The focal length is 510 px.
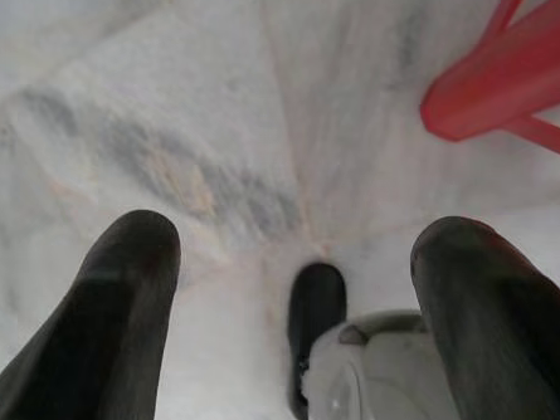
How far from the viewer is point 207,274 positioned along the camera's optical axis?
0.641 m

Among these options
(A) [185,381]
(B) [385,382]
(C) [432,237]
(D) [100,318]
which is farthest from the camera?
(A) [185,381]

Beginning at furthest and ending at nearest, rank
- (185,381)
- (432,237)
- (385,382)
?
(185,381)
(385,382)
(432,237)

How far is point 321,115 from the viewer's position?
2.105 feet

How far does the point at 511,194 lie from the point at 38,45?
629mm

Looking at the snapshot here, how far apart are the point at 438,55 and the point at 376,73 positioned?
79 millimetres

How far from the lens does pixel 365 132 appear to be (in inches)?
25.24

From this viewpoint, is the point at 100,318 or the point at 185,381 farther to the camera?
the point at 185,381

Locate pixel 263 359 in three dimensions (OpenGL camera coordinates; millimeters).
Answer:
(-22, -189, -639)

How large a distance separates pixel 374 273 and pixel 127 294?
58.9 cm

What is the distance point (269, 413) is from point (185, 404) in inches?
4.27

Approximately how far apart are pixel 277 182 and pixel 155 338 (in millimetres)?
559

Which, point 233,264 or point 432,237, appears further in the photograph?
point 233,264

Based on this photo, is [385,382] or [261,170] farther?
[261,170]

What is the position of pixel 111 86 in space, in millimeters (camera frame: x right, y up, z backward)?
(-216, 158, -644)

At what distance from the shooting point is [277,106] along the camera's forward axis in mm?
642

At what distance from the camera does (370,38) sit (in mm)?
641

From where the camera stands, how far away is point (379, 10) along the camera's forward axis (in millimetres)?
641

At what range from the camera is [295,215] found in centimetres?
64.1

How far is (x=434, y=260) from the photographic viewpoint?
0.096 meters

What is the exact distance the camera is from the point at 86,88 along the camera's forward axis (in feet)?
2.113

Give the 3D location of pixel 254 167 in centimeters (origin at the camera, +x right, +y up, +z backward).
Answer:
(-3.3, 5.3, -64.2)

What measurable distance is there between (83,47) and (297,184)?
0.325 m
